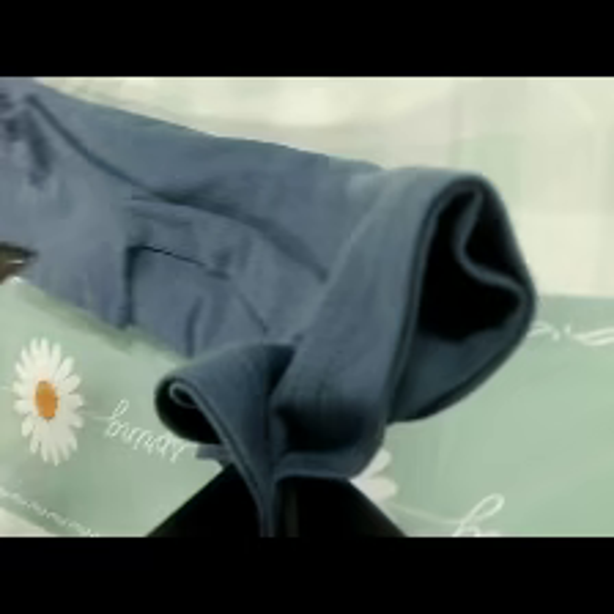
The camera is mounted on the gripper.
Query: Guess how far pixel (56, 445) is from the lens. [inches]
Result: Approx. 23.9in.
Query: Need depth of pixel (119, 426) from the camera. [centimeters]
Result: Approx. 54.3cm.
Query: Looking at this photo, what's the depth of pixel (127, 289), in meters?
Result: Approx. 0.500m.
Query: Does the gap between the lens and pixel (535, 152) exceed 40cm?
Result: Nope.
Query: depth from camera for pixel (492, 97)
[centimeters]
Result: Approx. 32.2cm.
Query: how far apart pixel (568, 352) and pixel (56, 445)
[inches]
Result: Approx. 18.5in.
